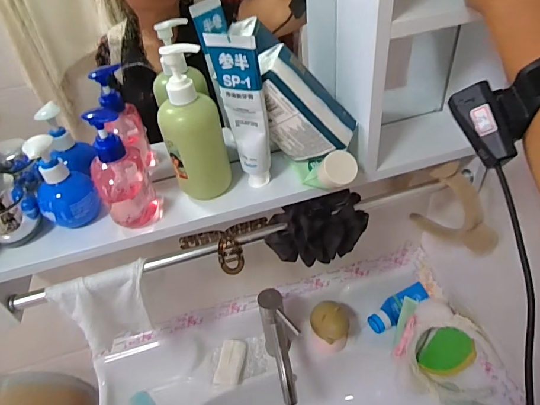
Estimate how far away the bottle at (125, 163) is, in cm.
44.4
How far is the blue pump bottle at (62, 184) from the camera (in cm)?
45.7
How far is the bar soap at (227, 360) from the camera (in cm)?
75.9
